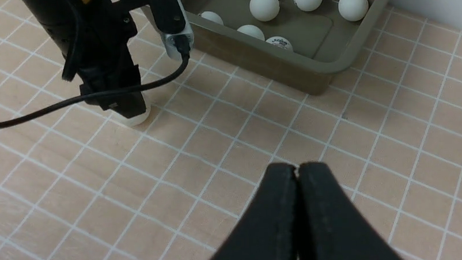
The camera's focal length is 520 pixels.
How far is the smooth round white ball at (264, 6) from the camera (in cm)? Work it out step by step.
Actual size ≈ 4.0 cm
Edge pixels: (249, 6), (279, 6)
Size in the image = 279 - 249 = 30 px
Depth = focal length × actual size / size in the image = 520 × 4.0 / 30 = 69.3 cm
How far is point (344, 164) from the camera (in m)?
0.574
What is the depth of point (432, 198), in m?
0.550
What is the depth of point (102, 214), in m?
0.531
